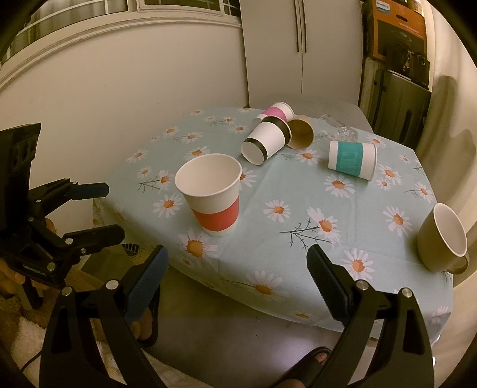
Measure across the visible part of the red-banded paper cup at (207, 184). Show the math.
Real size ≈ 9.5 cm
Endpoints: (203, 229), (210, 154)
Apparent size = √((210 - 203)² + (229 - 154)²) = 75 px
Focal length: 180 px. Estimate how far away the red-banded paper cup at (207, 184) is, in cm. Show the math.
Distance = focal length · real size / apparent size = 180 · 9.5 / 75 = 22.8 cm
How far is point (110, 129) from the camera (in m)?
0.578
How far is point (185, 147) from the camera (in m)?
0.423
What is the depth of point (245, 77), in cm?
141.7
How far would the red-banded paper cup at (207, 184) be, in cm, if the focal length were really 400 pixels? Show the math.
Distance = focal length · real size / apparent size = 400 · 9.5 / 75 = 50.7 cm
